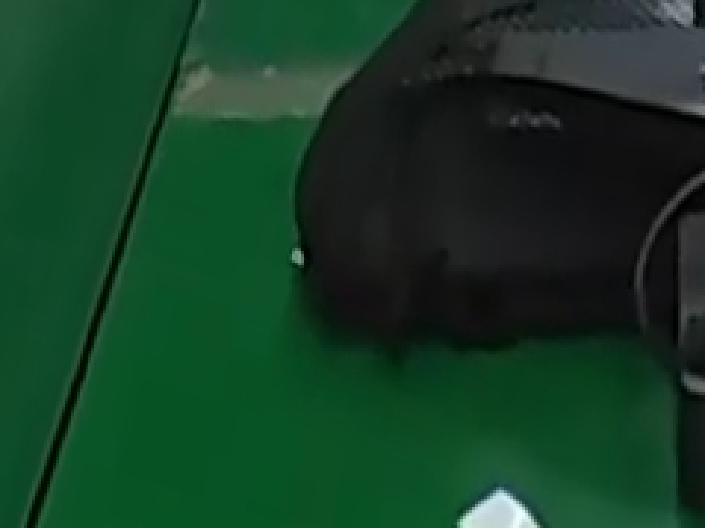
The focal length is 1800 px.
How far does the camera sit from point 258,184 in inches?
22.65

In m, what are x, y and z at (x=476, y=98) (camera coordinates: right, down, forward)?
(0.035, -0.047, 0.510)

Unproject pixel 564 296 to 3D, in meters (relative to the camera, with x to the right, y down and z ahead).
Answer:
(0.062, 0.010, 0.524)

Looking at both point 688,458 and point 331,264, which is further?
point 331,264

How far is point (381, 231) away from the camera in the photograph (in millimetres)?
528

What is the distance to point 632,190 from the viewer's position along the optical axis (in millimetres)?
504

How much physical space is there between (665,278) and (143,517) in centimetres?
15.7

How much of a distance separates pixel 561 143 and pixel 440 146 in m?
0.036

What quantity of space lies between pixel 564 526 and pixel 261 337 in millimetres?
110

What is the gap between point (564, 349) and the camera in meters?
0.524

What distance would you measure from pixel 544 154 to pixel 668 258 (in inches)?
1.87

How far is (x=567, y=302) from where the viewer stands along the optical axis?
0.525 metres

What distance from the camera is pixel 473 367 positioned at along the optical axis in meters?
0.522

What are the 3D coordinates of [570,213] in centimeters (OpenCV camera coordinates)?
(6.3, -1.4, 51.6)

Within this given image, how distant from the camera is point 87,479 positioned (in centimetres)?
48.8

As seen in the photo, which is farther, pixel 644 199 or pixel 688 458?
pixel 644 199

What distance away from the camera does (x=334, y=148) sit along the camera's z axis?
0.538 m

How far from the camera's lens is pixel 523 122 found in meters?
0.510

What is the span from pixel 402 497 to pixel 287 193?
12.0 cm
